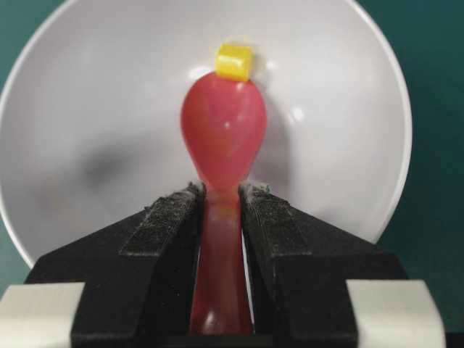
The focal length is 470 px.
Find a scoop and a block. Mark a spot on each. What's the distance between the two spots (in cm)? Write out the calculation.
Scoop: pixel (223, 138), depth ≈ 19.1 cm
Block: pixel (233, 61), depth ≈ 20.0 cm
Offset in the image plane ≈ 3.4 cm
Depth offset = 20.0 − 19.1 = 0.9 cm
Distance = √(offset in the image plane² + depth offset²) = √(3.4² + 0.9²) = 3.5 cm
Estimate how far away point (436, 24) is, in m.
0.26
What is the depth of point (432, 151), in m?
0.23
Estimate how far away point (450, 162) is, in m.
0.23
